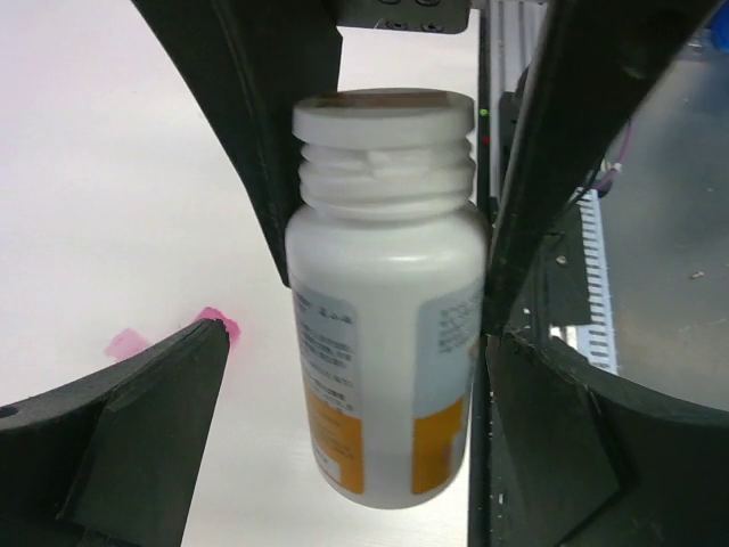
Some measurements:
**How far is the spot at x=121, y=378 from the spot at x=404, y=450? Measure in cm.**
Roughly 6.9 centimeters.

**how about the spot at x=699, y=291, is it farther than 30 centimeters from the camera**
yep

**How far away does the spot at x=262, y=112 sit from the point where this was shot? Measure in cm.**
The camera is 9.2 centimeters from the spot at x=262, y=112.

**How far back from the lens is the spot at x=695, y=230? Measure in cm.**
Depth: 51.2 centimeters.

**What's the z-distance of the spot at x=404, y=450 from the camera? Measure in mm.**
Its depth is about 115 millimeters.

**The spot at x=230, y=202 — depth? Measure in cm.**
It's 48.1 centimeters away.

